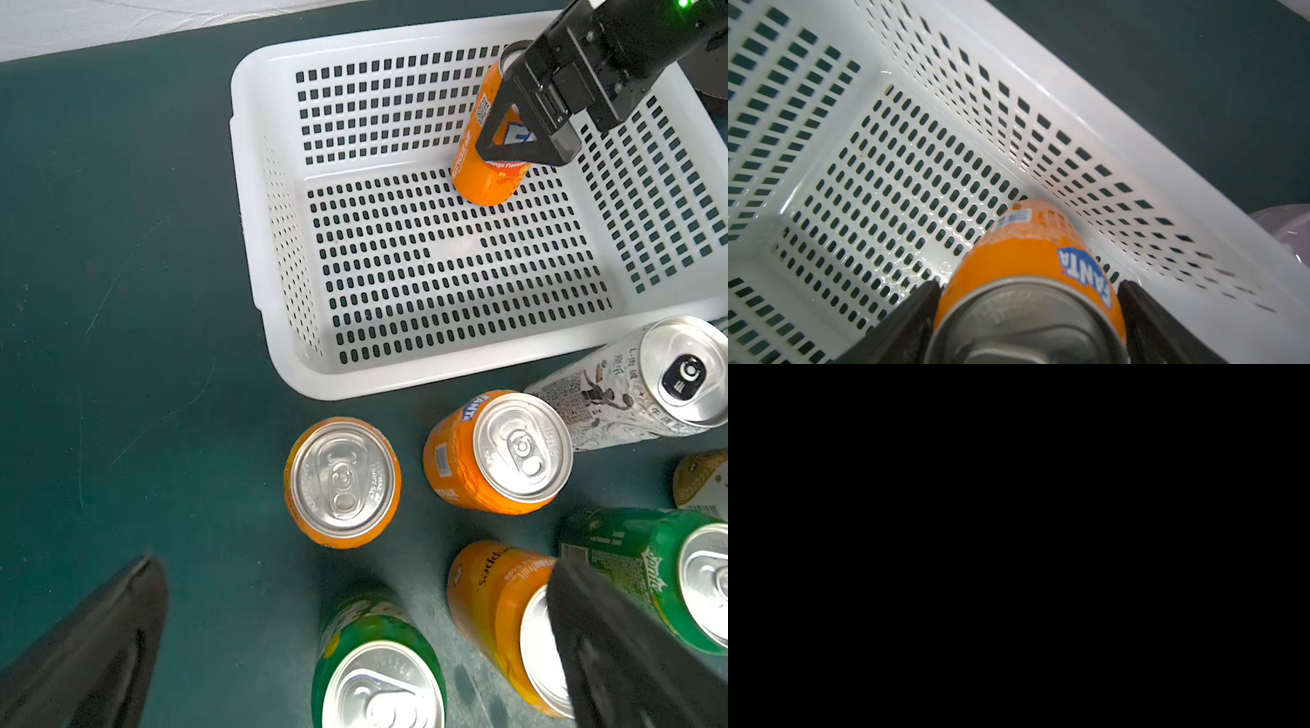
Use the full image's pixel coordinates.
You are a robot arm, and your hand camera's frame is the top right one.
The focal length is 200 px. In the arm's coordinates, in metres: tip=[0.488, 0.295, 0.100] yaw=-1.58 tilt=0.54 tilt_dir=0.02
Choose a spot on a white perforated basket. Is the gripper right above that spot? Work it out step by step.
White perforated basket: pixel (1074, 104)
Spot straight below the gripper: (1027, 250)
Offset right in the picture ≈ 0.015 m
Offset up in the picture ≈ 0.072 m
Picture right, in the arm's axes = (cos(yaw), sin(yaw)) = (cos(-1.58), sin(-1.58)) = (-0.009, -1.000)
Picture up, in the arm's axes = (-sin(yaw), cos(yaw)) = (1.000, -0.009)
Move = offset right · picture right + offset up · picture up = 0.015 · (-0.009, -1.000) + 0.072 · (1.000, -0.009) = (0.072, -0.016) m
New position = tip + move = (0.488, 0.295) + (0.072, -0.016) = (0.560, 0.279) m
Distance to move = √(0.072² + (-0.016)²) = 0.074 m
Lined up (within 0.02 m)? 0.074 ≥ 0.02, so no
